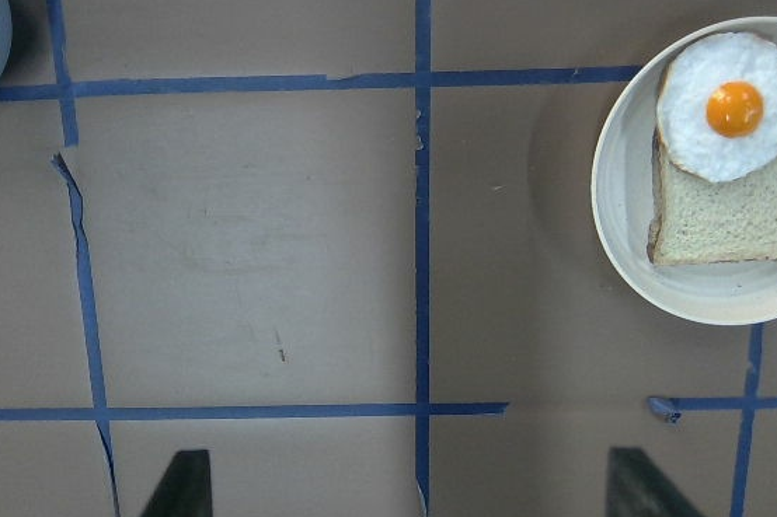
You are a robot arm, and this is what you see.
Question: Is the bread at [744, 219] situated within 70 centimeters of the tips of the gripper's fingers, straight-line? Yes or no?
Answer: Yes

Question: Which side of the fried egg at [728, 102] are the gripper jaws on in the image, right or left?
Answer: Left

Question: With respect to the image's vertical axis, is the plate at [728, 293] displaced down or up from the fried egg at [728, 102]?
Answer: Down

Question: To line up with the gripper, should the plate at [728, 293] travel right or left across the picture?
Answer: Left

